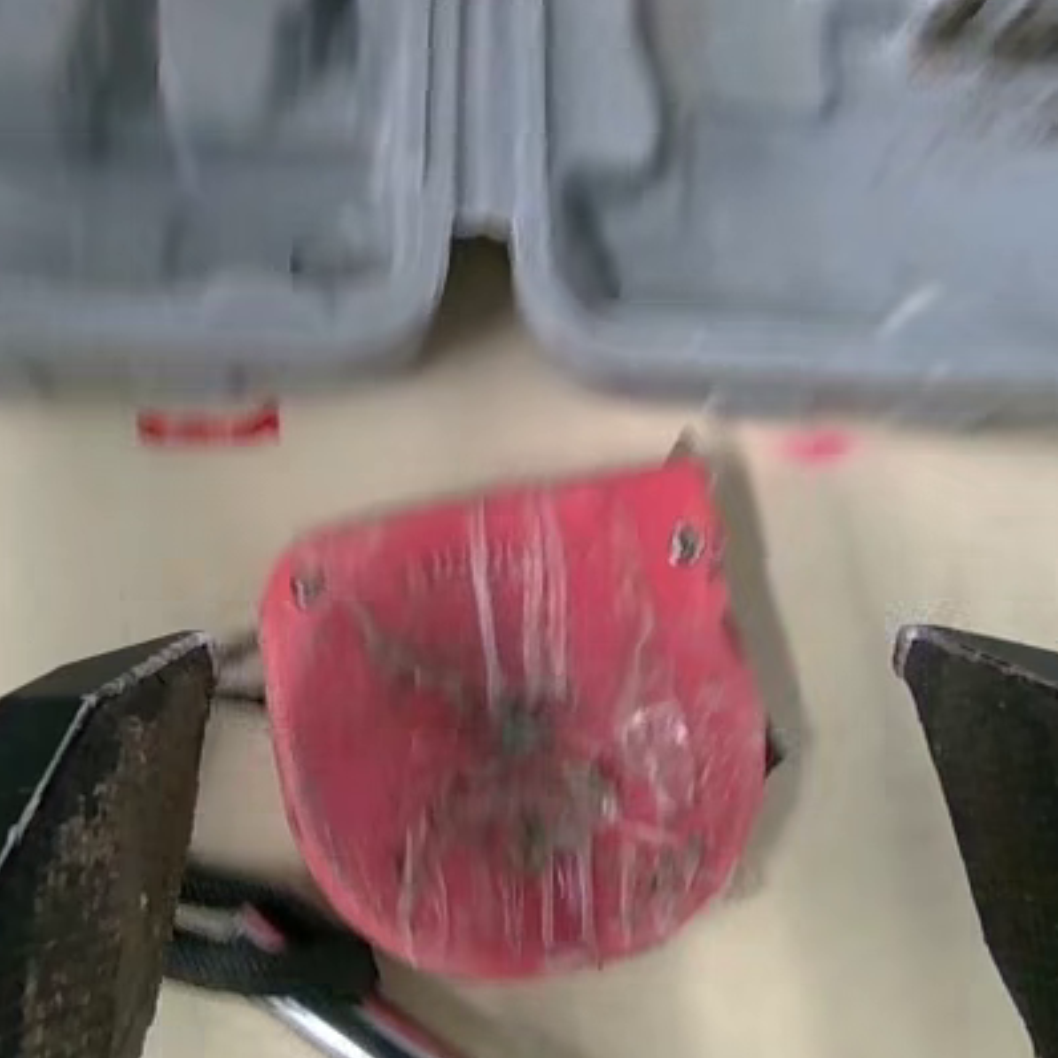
the red tape measure seen at <514, 719>_width: 5.9 centimeters.
the red tape measure seen at <514, 719> camera range: 12.5 centimeters.
